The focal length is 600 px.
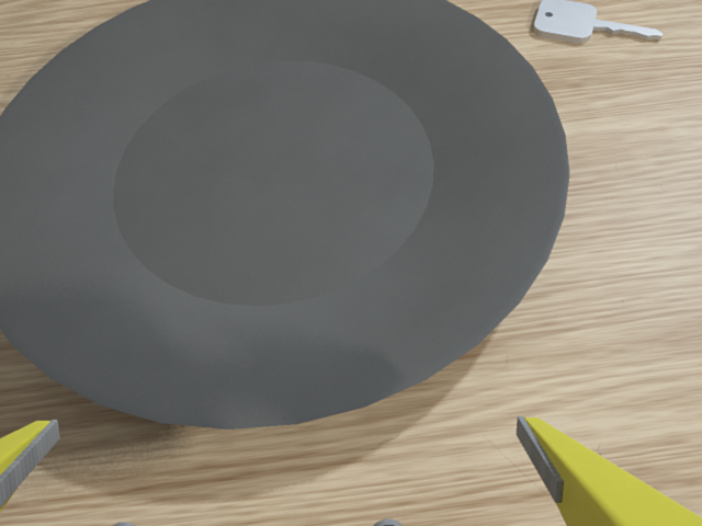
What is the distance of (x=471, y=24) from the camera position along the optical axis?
0.268 metres

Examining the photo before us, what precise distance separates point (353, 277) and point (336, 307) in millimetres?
15

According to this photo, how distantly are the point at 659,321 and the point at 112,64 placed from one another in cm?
24.9

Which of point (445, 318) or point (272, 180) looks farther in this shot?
point (272, 180)

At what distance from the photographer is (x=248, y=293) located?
21.5 cm

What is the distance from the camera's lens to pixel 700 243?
0.222 metres

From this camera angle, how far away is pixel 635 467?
0.591ft

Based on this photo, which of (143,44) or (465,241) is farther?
(143,44)

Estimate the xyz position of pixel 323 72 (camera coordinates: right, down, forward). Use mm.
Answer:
(-13, -88, 277)

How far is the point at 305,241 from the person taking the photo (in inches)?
8.88

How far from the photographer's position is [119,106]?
26.4cm

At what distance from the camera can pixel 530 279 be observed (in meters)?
0.195

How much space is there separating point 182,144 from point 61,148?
0.158 ft

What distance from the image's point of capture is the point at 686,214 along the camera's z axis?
0.229 meters

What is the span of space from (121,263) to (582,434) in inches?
6.65

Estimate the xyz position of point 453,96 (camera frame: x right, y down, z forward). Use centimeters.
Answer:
(4.4, -7.1, 25.6)

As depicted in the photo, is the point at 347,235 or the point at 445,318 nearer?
the point at 445,318
